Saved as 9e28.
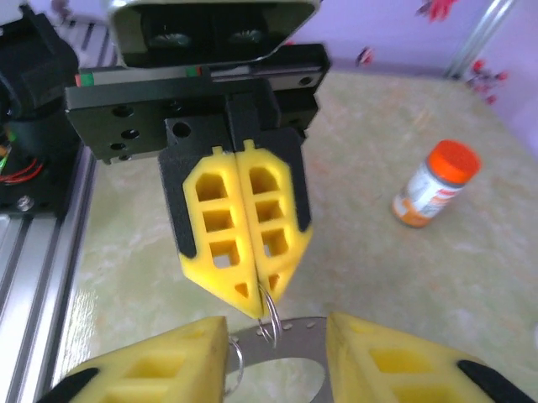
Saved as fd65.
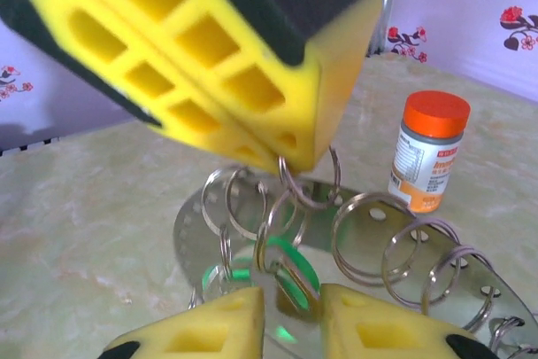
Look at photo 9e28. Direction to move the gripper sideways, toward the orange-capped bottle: right.
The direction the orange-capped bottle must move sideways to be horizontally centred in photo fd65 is left.
